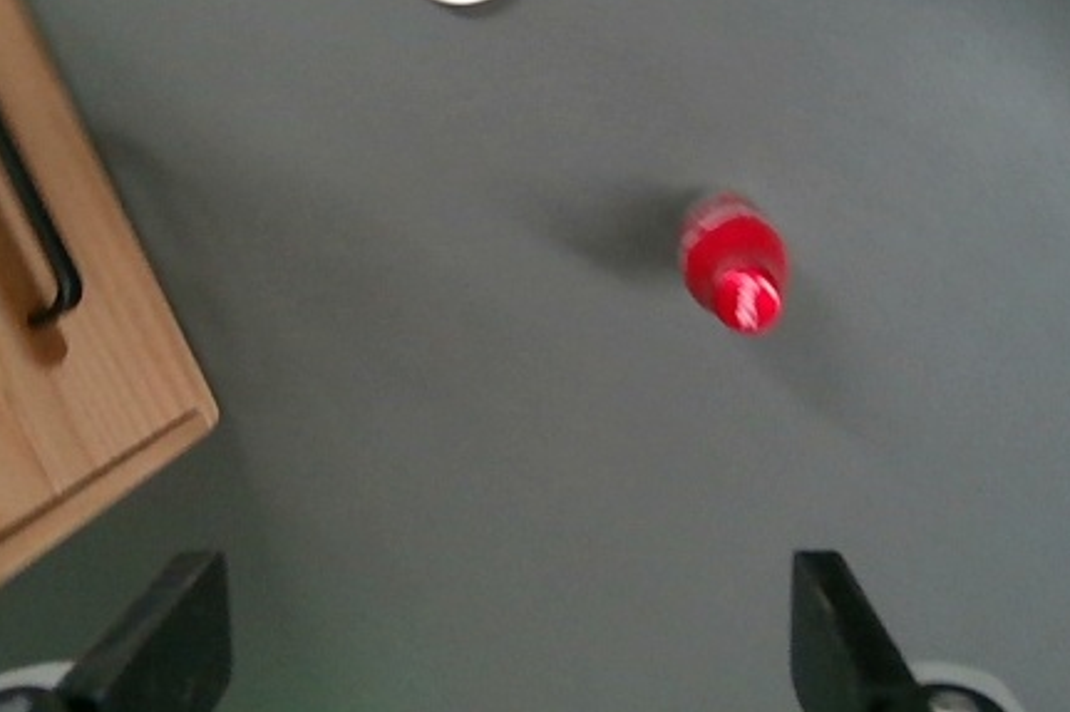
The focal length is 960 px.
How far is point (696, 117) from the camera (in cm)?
57.5
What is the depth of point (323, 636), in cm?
64.6
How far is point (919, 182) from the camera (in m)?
0.569
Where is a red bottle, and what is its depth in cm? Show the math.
Location: (733, 251)
Opposite edges: (681, 264), (788, 264)
Size in pixels = 788 − 681 = 107 px
Physical size ≈ 5.1 cm
Distance from the camera = focal length × physical size / size in pixels = 960 × 5.1 / 107 = 45.8 cm
